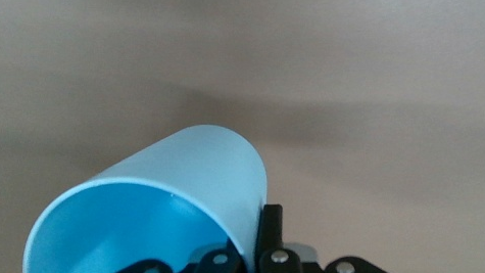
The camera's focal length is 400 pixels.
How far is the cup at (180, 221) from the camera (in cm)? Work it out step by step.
Physical size ≈ 7.3 cm
Edges: (40, 216), (257, 224)
Size in pixels = √((257 - 40)² + (224 - 216)²) = 217 px
Depth = focal length · physical size / size in pixels = 400 · 7.3 / 217 = 13.5 cm
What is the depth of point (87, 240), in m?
0.160
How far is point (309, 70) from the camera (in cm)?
26.0
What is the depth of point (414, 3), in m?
0.244
